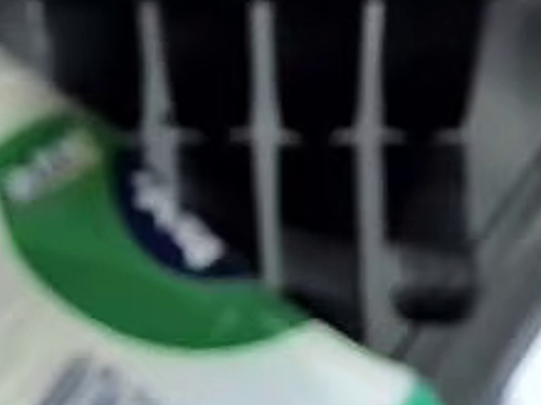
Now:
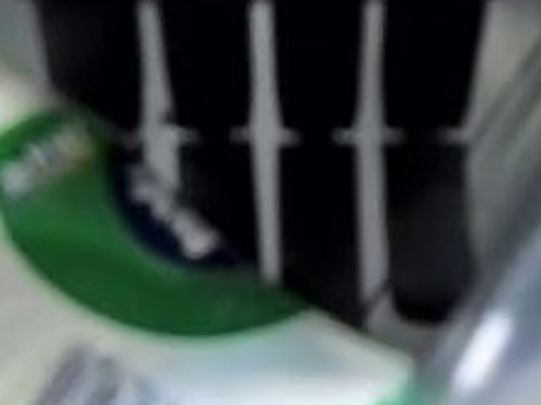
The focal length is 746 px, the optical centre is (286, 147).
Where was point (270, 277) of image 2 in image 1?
on the gripper
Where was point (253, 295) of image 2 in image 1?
on the gripper
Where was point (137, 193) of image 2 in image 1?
on the gripper
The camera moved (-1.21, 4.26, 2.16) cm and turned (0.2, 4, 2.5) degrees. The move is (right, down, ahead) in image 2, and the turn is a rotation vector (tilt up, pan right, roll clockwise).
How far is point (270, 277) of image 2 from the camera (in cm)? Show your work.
In image 1: it moves with the camera, so can't triangulate
Depth by eye ≈ 11.3 cm
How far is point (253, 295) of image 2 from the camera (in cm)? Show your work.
In image 1: it moves with the camera, so can't triangulate
Depth by eye ≈ 10.5 cm
